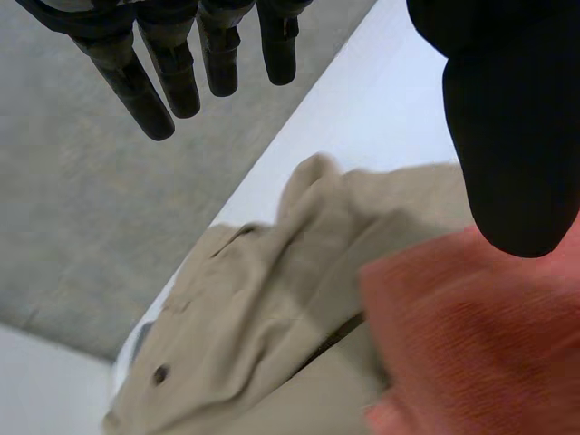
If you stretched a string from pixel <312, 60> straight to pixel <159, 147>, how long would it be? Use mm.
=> Around 290 millimetres, point to point.
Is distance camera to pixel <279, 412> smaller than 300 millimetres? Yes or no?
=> Yes
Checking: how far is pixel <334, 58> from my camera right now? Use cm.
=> The depth is 60.4 centimetres.
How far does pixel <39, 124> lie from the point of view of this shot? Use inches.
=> Its depth is about 17.9 inches.
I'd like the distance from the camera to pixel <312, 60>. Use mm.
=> Approximately 597 millimetres.
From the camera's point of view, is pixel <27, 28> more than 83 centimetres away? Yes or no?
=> No
